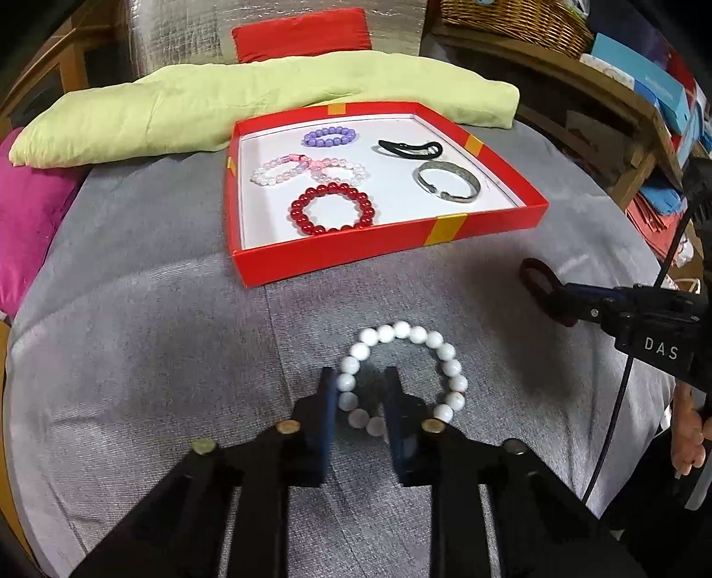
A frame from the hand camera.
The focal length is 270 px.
If you stretched a string from the spot at (x=190, y=335) straight to the spot at (x=197, y=275), how long would it be? Use metres. 0.048
Give me the range from the camera to the spot at (x=190, y=335). Use metres. 0.143
Find the distance between the spot at (x=553, y=306) and the camera. Use metres. 0.153
please estimate depth for the spot at (x=172, y=419)
Use metres. 0.113
Can you measure the spot at (x=297, y=527) to the spot at (x=553, y=306)? Use metres. 0.202
What's the depth of the spot at (x=517, y=266) in this frame? Use metres. 0.184
Depth reading at the spot at (x=333, y=502)? Use metres. 0.102
